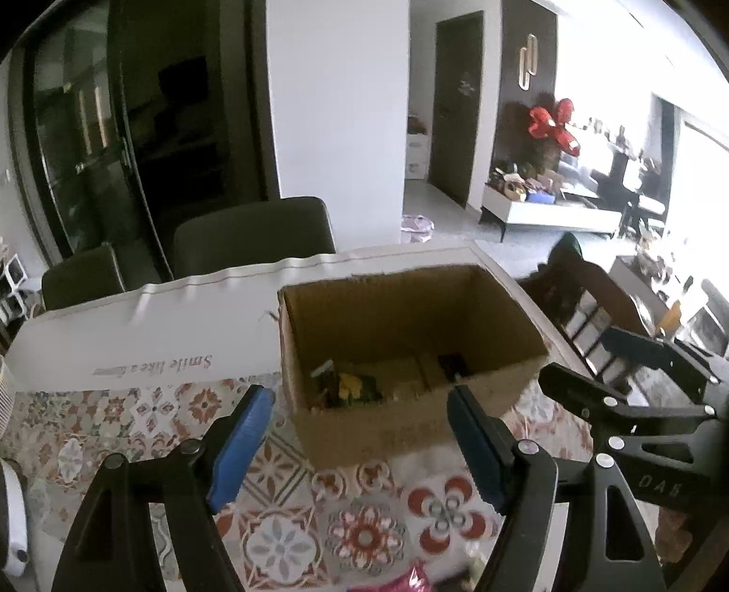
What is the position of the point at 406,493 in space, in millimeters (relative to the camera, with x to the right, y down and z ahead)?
(47, 212, 261)

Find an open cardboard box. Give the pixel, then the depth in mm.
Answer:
[409,432], 242 mm

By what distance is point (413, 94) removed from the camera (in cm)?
312.1

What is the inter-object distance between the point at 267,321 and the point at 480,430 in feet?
1.422

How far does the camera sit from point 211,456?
0.059 m

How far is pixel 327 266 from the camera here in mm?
591

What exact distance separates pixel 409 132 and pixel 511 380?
356.1cm

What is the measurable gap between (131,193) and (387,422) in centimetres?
160.4

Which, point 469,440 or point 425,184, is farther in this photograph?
point 425,184

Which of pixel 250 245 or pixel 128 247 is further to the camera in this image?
pixel 128 247

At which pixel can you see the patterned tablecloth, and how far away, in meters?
(285, 546), 0.208 meters

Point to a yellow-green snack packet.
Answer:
(355, 387)

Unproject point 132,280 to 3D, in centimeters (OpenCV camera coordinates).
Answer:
(-141.0, -12.2, 136.1)

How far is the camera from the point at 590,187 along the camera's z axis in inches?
95.86

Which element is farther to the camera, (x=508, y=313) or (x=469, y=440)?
(x=508, y=313)

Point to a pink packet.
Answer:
(395, 591)

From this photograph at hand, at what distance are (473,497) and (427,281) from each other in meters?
0.254

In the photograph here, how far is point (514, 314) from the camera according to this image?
10.85 inches

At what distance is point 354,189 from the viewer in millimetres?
1319

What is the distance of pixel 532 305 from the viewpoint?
0.497 metres

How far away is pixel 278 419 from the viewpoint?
33.0cm
